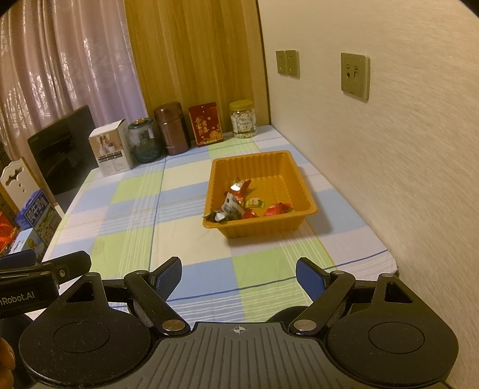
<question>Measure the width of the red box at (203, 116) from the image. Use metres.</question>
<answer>about 0.102 metres</answer>
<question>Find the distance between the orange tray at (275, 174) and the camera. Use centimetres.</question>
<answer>about 61.0 centimetres</answer>
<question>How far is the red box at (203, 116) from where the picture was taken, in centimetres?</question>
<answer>about 77.0 centimetres</answer>
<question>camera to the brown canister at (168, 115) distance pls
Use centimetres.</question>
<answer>about 73.8 centimetres</answer>
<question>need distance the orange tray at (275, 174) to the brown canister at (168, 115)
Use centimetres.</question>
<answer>about 44.8 centimetres</answer>
